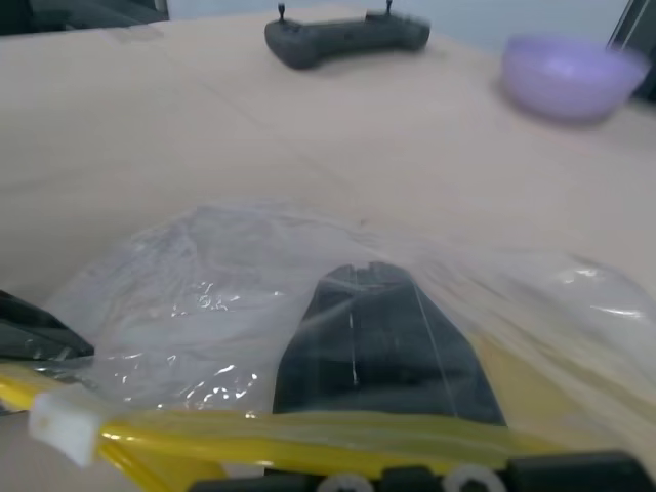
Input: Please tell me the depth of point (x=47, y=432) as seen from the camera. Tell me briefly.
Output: The camera is separated from point (x=47, y=432) by 81 mm.
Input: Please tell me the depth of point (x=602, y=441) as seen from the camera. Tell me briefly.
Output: The camera is separated from point (x=602, y=441) by 136 mm.
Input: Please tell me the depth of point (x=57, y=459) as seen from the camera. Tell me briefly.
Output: The camera is separated from point (x=57, y=459) by 142 mm.
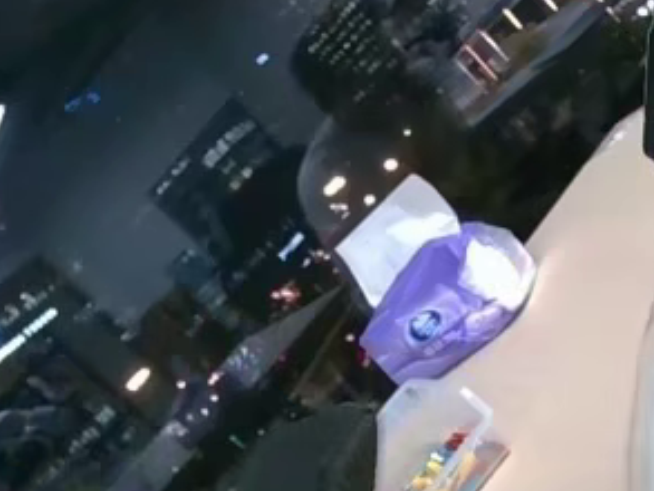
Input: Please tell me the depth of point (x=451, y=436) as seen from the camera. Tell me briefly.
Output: The camera is separated from point (x=451, y=436) by 528 mm.
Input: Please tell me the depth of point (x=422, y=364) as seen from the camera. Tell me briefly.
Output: The camera is separated from point (x=422, y=364) by 686 mm.
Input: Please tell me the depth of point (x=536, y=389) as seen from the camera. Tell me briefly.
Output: The camera is separated from point (x=536, y=389) by 507 mm.
